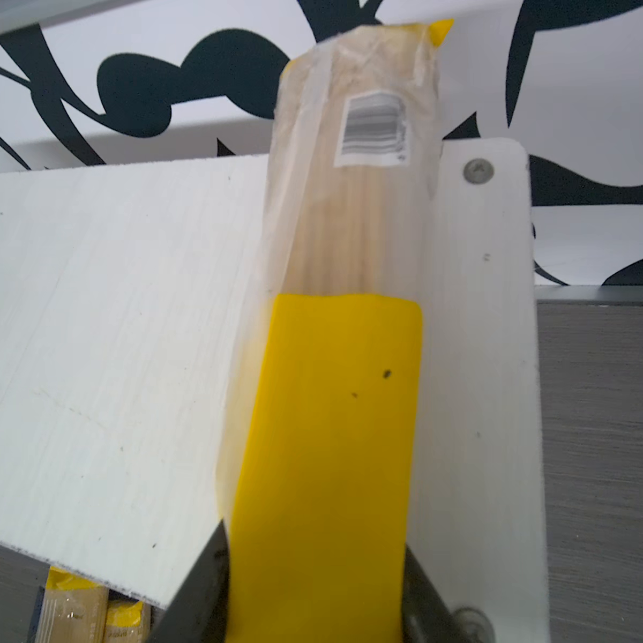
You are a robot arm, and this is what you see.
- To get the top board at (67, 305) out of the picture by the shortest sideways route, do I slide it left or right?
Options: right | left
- left
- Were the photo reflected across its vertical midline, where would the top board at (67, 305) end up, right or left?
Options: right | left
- right
